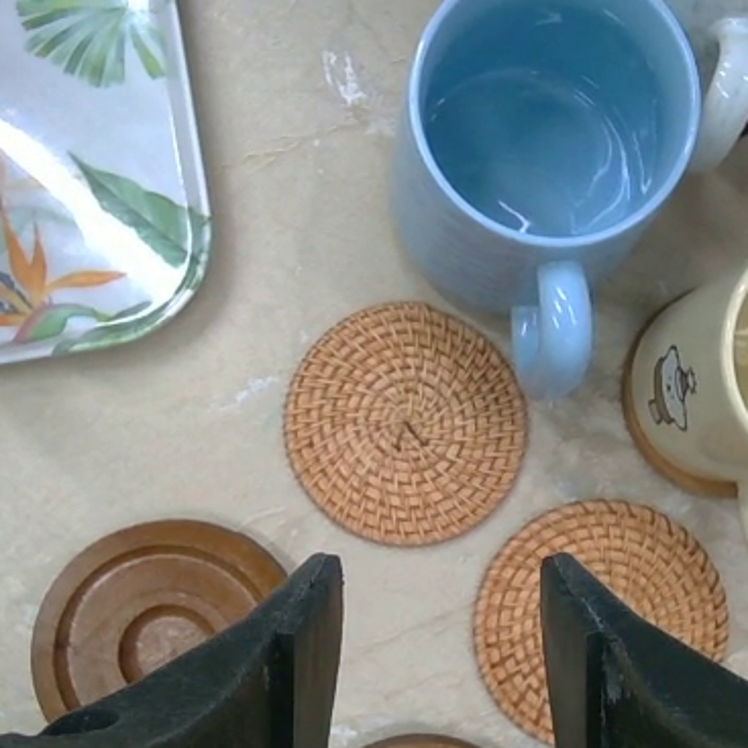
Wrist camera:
Drag the light blue cup horizontally toward the nearest side edge of the frame. Which of its sides is at the back, right or left?
=> left
A person stands in front of the camera, facing it. Which of their hands, left or right, is nearer to the light blue cup?
=> left
